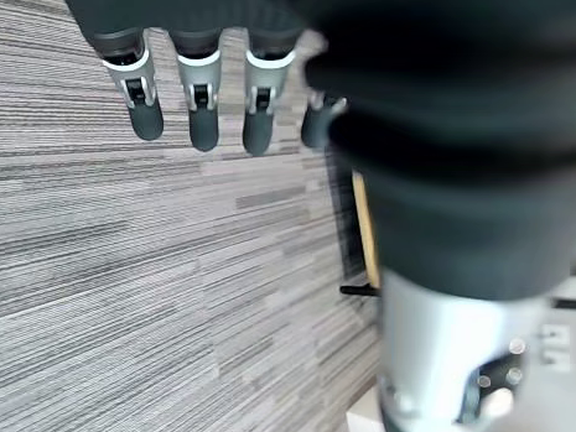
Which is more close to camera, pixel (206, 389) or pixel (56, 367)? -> pixel (56, 367)
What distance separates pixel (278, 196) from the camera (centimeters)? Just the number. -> 101.3
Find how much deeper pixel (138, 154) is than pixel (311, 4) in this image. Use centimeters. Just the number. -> 65.6
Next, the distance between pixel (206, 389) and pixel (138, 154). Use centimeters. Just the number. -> 50.3
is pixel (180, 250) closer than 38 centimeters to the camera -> No.
